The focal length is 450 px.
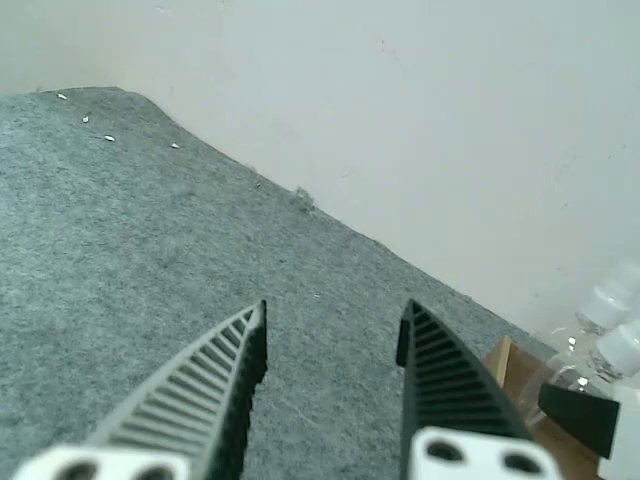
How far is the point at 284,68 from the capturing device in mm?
471

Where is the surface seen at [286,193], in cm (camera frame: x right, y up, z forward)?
(-3.6, 5.6, 51.3)

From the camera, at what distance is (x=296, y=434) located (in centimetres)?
26.4

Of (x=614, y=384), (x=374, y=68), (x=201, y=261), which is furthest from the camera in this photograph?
(x=374, y=68)

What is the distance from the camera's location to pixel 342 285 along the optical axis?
40.3 centimetres

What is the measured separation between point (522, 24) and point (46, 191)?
0.410 meters

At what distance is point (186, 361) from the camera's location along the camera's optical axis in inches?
3.97

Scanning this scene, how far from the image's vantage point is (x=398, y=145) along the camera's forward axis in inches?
17.85

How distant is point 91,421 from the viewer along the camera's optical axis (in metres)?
0.227

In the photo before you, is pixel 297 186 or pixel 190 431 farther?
pixel 297 186

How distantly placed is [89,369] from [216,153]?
1.079ft

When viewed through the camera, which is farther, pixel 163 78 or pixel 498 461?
pixel 163 78

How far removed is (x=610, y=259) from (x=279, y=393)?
0.331m

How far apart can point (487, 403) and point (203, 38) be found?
0.505m

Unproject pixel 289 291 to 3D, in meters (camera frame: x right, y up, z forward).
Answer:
(-0.024, -0.040, 0.370)

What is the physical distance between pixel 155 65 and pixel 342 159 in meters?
0.253

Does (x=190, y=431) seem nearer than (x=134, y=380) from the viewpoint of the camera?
Yes

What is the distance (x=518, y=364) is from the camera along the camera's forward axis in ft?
1.096

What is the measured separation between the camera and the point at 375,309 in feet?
1.298

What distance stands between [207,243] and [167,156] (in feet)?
0.481

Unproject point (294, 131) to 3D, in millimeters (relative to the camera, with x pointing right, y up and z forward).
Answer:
(-26, 122, 493)

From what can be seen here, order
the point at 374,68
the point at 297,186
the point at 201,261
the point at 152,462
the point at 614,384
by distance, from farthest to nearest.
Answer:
the point at 297,186 → the point at 374,68 → the point at 201,261 → the point at 614,384 → the point at 152,462

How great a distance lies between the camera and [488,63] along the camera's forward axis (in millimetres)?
396
